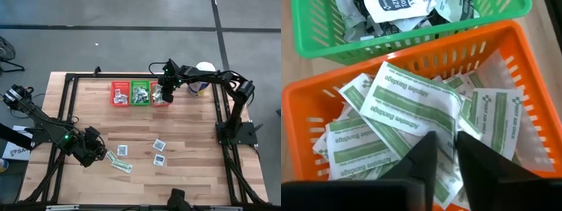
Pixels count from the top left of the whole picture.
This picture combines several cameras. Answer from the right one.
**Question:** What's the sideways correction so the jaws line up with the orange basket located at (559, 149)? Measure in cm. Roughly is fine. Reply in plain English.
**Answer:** With respect to the gripper tips, the lateral displacement of the orange basket located at (559, 149) is 6 cm to the right.

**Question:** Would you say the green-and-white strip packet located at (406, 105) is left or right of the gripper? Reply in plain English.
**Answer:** Measured against the claw, the green-and-white strip packet located at (406, 105) lies left.

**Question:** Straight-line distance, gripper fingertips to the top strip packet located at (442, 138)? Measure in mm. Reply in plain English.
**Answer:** The gap from the gripper tips to the top strip packet located at (442, 138) is around 5 mm.

